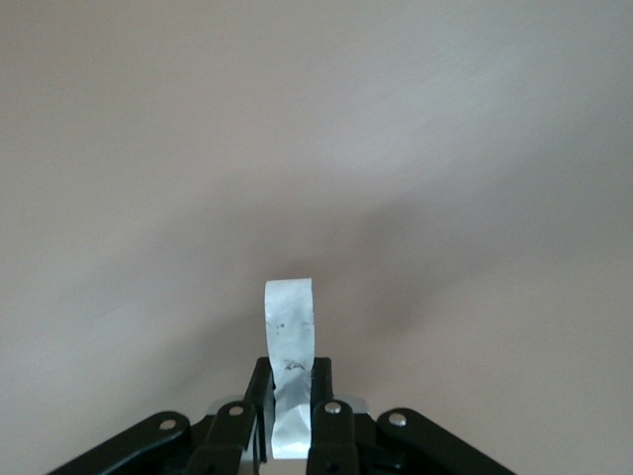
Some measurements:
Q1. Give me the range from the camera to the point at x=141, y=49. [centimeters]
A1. 20.8

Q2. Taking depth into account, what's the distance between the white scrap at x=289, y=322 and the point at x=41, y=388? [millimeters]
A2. 195

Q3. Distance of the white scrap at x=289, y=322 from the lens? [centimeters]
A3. 15.3

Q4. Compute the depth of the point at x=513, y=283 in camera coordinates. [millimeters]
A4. 211

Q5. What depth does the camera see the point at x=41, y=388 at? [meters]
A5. 0.239

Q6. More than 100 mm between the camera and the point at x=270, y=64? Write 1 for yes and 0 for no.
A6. 1

